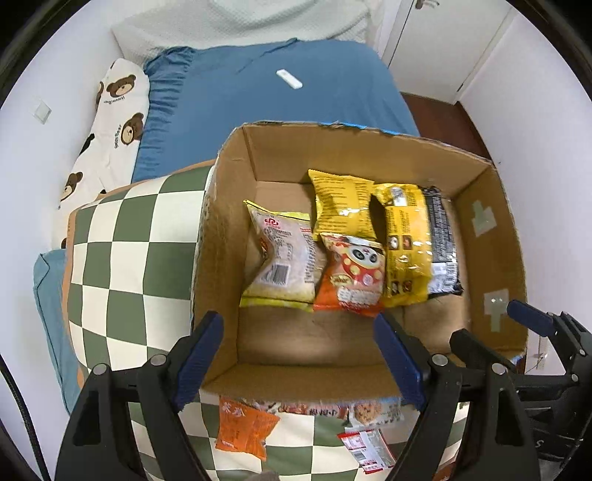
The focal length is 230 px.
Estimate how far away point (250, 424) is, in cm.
22.6
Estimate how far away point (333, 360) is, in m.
0.239
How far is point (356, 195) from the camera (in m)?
0.254
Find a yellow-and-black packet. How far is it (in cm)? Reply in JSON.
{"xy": [418, 244], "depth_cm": 24.2}
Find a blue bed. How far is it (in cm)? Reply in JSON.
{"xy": [258, 103], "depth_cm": 76.5}
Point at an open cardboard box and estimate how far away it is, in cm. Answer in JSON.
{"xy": [225, 229], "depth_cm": 21.3}
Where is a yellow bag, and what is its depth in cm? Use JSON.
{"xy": [342, 204], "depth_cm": 25.0}
